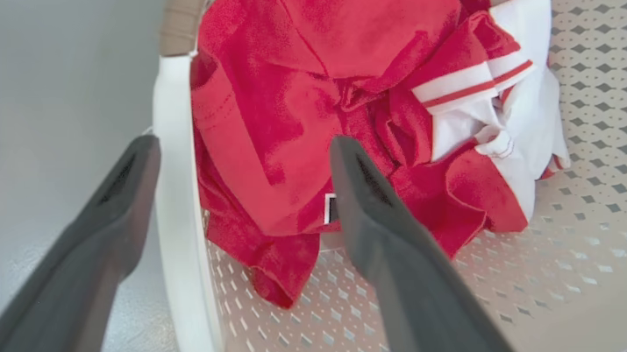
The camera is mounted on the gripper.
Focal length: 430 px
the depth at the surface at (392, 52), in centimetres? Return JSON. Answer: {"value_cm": 19.4}
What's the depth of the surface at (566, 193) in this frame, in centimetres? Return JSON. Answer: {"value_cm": 29.0}
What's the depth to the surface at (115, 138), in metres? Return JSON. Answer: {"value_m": 0.236}
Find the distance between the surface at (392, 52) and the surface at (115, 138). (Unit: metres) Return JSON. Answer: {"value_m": 0.160}
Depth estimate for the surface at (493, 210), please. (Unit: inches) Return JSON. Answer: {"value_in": 10.7}
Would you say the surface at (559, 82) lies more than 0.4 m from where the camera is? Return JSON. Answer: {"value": false}
